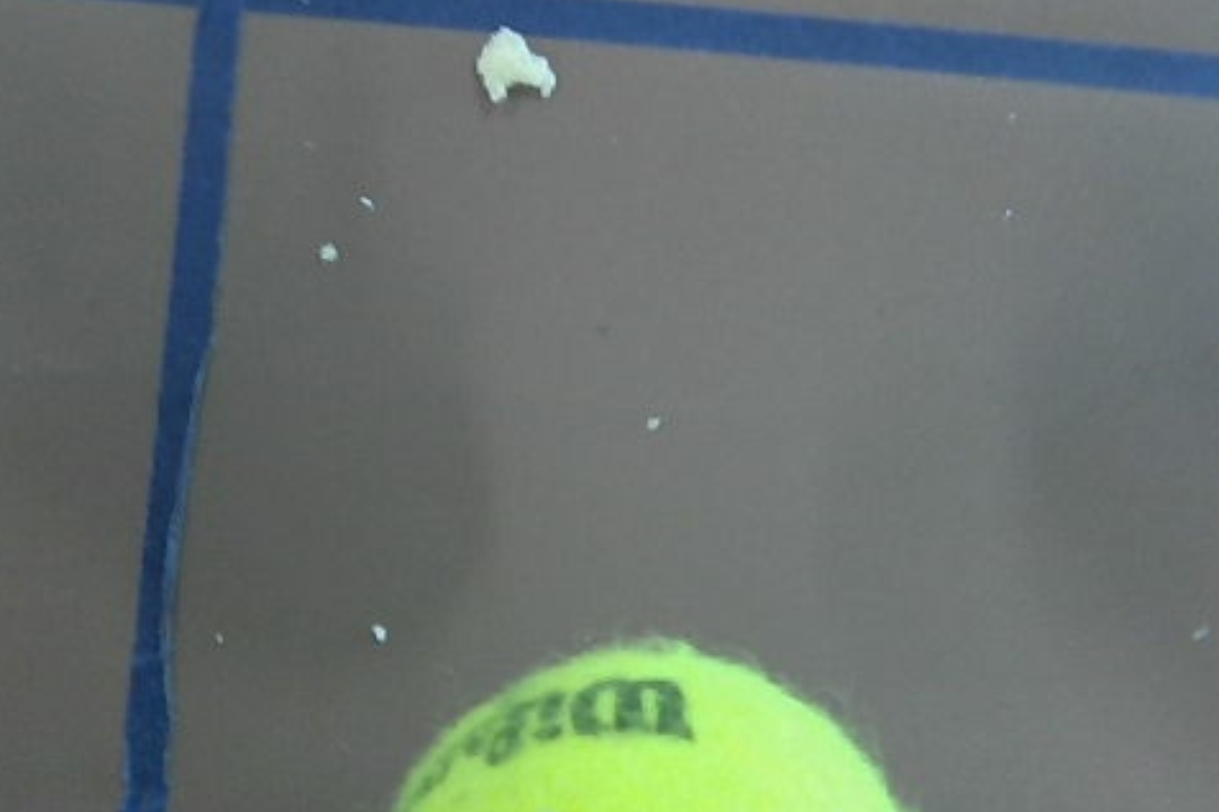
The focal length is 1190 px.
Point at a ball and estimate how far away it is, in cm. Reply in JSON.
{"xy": [649, 767], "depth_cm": 12.9}
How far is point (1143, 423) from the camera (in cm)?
26.3
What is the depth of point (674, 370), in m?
0.257
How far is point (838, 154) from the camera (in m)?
0.263
